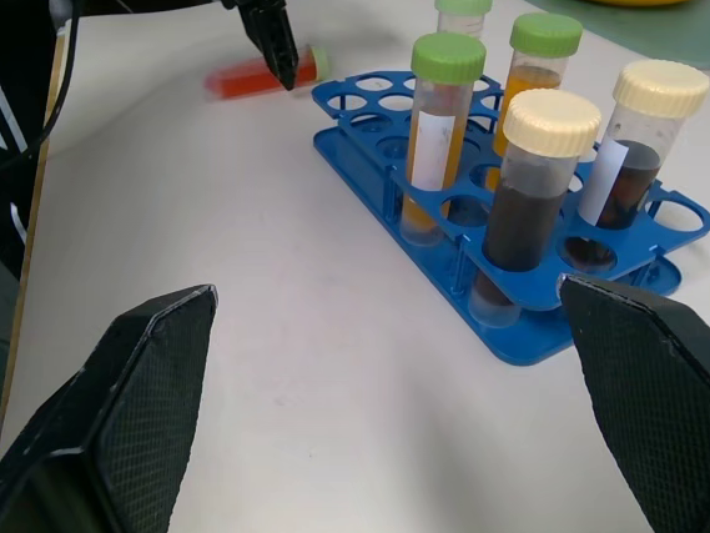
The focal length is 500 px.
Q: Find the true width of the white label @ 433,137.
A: 0.7in
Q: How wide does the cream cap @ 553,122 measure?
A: 1.3in
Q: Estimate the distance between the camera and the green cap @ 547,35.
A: 9.8in
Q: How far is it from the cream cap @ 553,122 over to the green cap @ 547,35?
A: 3.8in
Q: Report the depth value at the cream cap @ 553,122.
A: 7.1in
